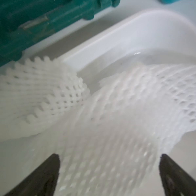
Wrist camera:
Query: Estimate the distance from the camera to the green case at (4, 27). In inches, please.
Result: It's roughly 5.5 inches from the lens.
Query: quick check: point (186, 9) or point (192, 35) closer to cam?
Result: Point (192, 35) is closer.
Query: Compare the depth of point (51, 172) and point (87, 27). Which is farther?
Result: Point (87, 27) sits farther back.
Query: How far does point (146, 43) lie from the point of view of this shot (inches)?
Result: 5.4 inches or so.
Query: What's the z-distance of point (160, 168) from the camera (inches)?
Result: The depth is 3.5 inches.
Query: What distance separates point (15, 185) from the camera (inches)?
Result: About 6.2 inches.
